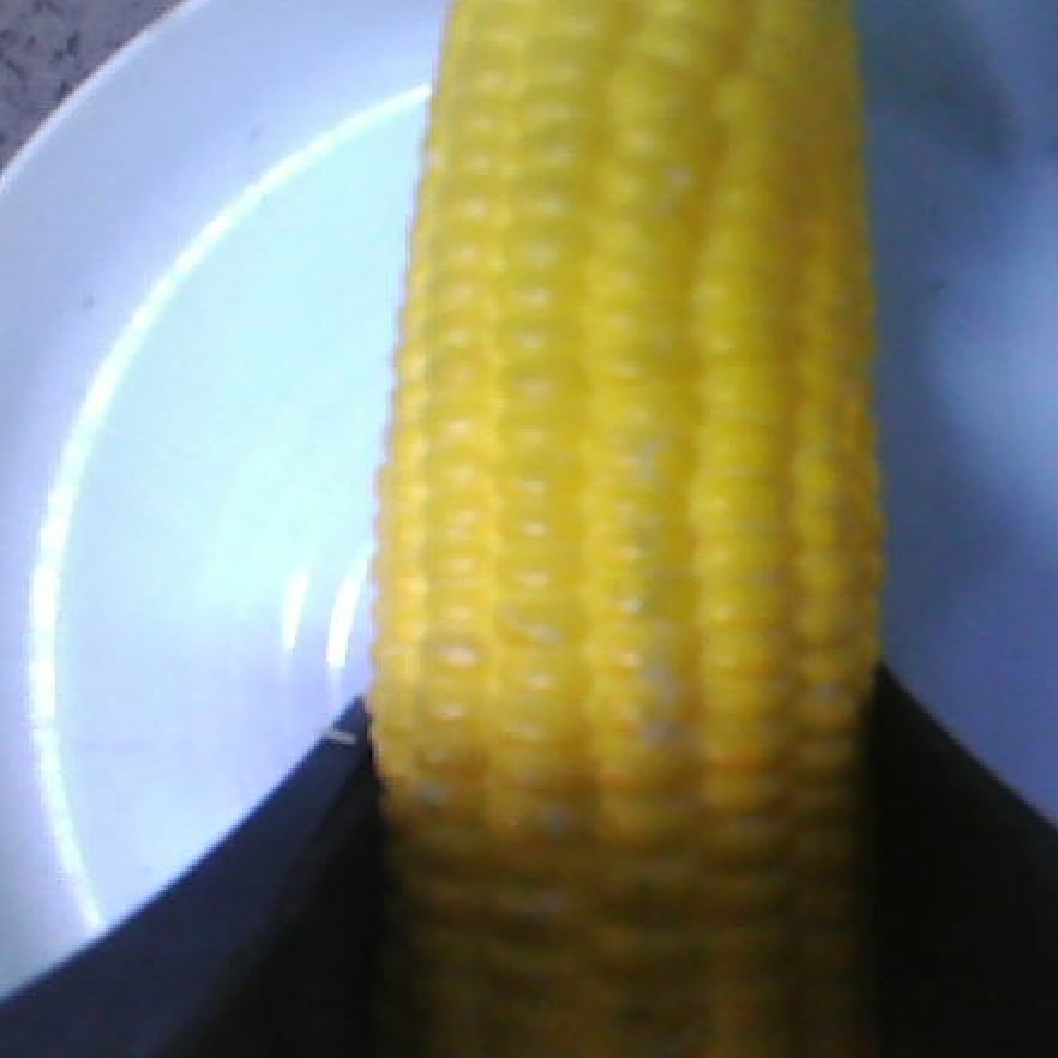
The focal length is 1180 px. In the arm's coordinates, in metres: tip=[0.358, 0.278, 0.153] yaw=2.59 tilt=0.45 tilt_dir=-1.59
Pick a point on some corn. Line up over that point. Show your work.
Corn: pixel (627, 564)
Where the gripper would land: (636, 778)
Error right in the picture ≈ 0.006 m
Error up in the picture ≈ 0.023 m
Picture right, in the arm's axes = (cos(yaw), sin(yaw)) = (cos(2.59), sin(2.59)) = (-0.852, 0.524)
Picture up, in the arm's axes = (-sin(yaw), cos(yaw)) = (-0.524, -0.852)
Move = error right × picture right + error up × picture up = 0.006 × (-0.852, 0.524) + 0.023 × (-0.524, -0.852) = (-0.017, -0.016) m
Target = tip + move = (0.358, 0.278) + (-0.017, -0.016) = (0.341, 0.262) m
Length of the move = √((-0.017)² + (-0.016)²) = 0.023 m
Already lined up (within 0.02 m)? 0.023 ≥ 0.02, so no
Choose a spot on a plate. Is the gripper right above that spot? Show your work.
Plate: pixel (111, 591)
Where the gripper would land: (636, 778)
Error right in the picture ≈ -0.076 m
Error up in the picture ≈ 0.017 m
Picture right, in the arm's axes = (cos(yaw), sin(yaw)) = (cos(2.59), sin(2.59)) = (-0.852, 0.524)
Picture up, in the arm's axes = (-sin(yaw), cos(yaw)) = (-0.524, -0.852)
Move = error right × picture right + error up × picture up = -0.076 × (-0.852, 0.524) + 0.017 × (-0.524, -0.852) = (0.056, -0.054) m
Target = tip + move = (0.358, 0.278) + (0.056, -0.054) = (0.414, 0.224) m
Length of the move = √(0.056² + (-0.054)²) = 0.078 m
Lined up (within 0.02 m)? 0.078 ≥ 0.02, so no
